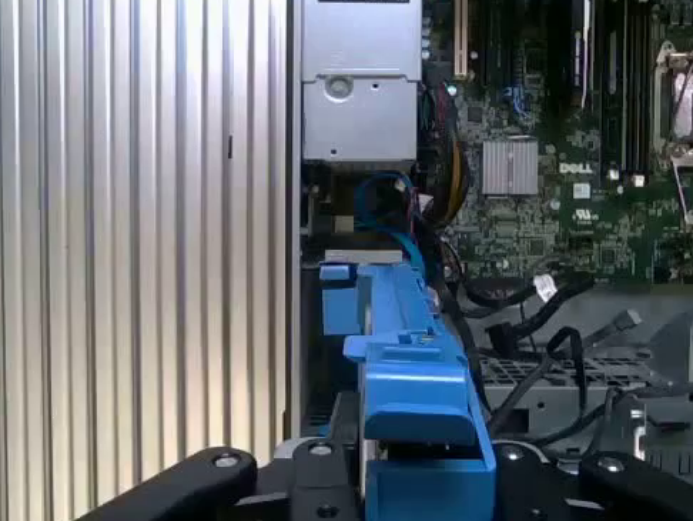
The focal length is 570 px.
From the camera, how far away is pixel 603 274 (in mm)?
452

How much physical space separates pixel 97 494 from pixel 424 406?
0.501m

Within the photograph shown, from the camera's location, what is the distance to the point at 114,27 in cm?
47.8

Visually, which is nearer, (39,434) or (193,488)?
(193,488)

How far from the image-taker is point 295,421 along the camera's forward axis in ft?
1.053

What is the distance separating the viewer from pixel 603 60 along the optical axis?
16.82 inches

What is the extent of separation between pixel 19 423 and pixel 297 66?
41.7 centimetres

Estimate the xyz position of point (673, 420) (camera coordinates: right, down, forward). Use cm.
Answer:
(22.0, 10.7, 37.6)

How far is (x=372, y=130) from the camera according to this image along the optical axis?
0.307m

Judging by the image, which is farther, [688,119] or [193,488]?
[688,119]

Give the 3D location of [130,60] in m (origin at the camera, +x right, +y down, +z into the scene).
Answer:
(-0.186, -0.172, 0.480)

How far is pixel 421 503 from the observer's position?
0.334ft

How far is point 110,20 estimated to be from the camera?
478 mm

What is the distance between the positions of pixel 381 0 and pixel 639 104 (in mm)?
248

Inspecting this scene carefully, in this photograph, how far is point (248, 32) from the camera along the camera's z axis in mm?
477

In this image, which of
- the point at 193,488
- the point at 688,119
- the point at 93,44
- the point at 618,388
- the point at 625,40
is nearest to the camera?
the point at 193,488

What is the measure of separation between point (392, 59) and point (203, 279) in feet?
0.894

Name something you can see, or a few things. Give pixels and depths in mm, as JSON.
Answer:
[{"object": "blue carrier", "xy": [414, 420], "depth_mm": 103}]
